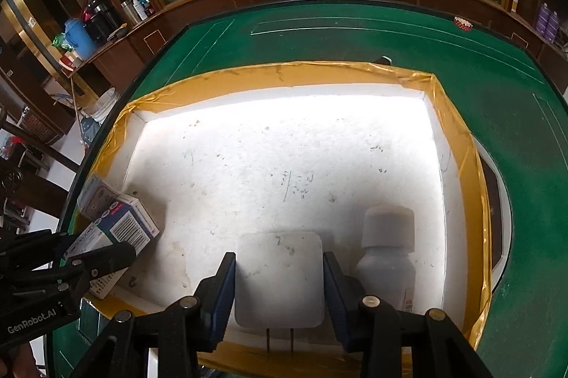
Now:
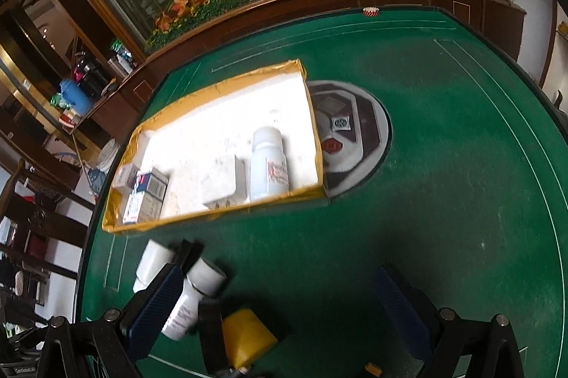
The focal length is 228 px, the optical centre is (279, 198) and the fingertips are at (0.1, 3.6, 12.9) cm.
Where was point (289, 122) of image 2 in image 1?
[408, 181]
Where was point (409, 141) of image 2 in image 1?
[524, 254]
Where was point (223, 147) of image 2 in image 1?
[280, 187]
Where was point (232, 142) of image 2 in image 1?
[297, 184]
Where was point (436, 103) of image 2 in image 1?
[547, 198]
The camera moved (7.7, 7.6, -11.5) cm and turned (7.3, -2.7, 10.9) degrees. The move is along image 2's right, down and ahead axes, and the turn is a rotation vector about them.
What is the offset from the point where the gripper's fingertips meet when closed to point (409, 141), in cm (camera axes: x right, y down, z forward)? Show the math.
In image 1: (524, 254)
Lens distortion: too large to triangulate
Depth ≈ 19.7 cm
Right of the camera ≈ 13.1 cm
Down from the camera ≈ -5.8 cm
From the fingertips = (right, down, depth) − fingertips = (13.1, -5.8, 19.7) − (0.1, 3.6, 12.9) = (13.0, -9.4, 6.8) cm
If I closed now, would that point be between the fingertips? no
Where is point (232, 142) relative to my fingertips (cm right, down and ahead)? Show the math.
In image 1: (297, 184)
Lens distortion: small
With the camera's turn undone = (297, 184) rotated by (-7.3, 2.7, -10.9) degrees = (308, 209)
Shift in x = 308 − 232 = 76 px
Pixels from centre = 308 − 279 = 29 px
Depth = (focal length × move right − pixels from centre × move ahead) / shift = (228 × 7.7 − 29 × (-11.5)) / 76 = (1755.6 − (-333.5)) / 76 = 2089.1 / 76 = 27.5 cm
Right of the camera ≈ -5.9 cm
Down from the camera ≈ -6.9 cm
From the fingertips = (right, down, depth) − fingertips = (-5.9, -6.9, 27.5) − (0.1, 3.6, 12.9) = (-6.0, -10.5, 14.6) cm
If I closed now, would that point be between the fingertips? no
